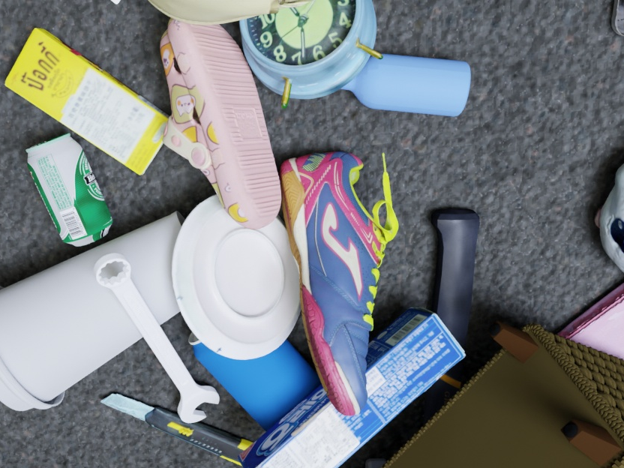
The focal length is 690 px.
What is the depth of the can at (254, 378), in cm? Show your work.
Edges: (192, 337), (274, 424)
Physical span across the view: about 12.0 cm
Span in the image = sqrt((274 - 192)^2 + (424 - 337)^2) = 120 px
Depth = focal length * physical span / span in the image = 690 * 12.0 / 120 = 69.0 cm
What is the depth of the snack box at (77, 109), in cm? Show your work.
Edges: (19, 52), (162, 146)
Physical span across the view: about 15.8 cm
Span in the image = sqrt((162 - 19)^2 + (146 - 52)^2) = 171 px
Depth = focal length * physical span / span in the image = 690 * 15.8 / 171 = 63.8 cm
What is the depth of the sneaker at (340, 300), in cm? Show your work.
Edges: (312, 153), (359, 411)
Physical span across the view: about 23.0 cm
Span in the image = sqrt((359 - 312)^2 + (411 - 153)^2) = 262 px
Depth = focal length * physical span / span in the image = 690 * 23.0 / 262 = 60.6 cm
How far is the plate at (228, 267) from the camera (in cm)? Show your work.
Edges: (216, 197), (217, 353)
Physical span across the view: about 14.5 cm
Span in the image = sqrt((217 - 216)^2 + (353 - 197)^2) = 156 px
Depth = focal length * physical span / span in the image = 690 * 14.5 / 156 = 64.1 cm
